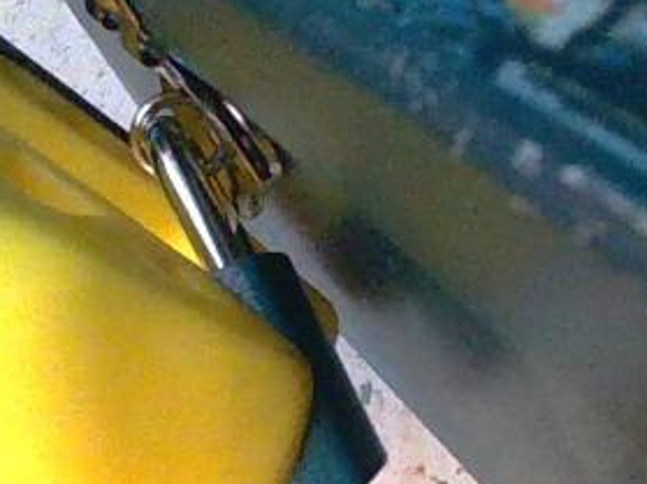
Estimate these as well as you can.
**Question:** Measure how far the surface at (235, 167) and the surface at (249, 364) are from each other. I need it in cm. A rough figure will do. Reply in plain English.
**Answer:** The distance from the surface at (235, 167) to the surface at (249, 364) is 3 centimeters.

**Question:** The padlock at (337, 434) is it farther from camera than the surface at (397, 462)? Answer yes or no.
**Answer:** no

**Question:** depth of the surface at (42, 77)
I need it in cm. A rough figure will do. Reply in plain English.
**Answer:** The surface at (42, 77) has a depth from the camera of 13 centimeters.

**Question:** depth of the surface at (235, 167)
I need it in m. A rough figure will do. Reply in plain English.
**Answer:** The surface at (235, 167) appears at a camera distance of 0.10 meters.

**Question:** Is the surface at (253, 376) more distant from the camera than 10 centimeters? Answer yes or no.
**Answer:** no

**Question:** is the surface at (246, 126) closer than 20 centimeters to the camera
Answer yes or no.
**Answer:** yes

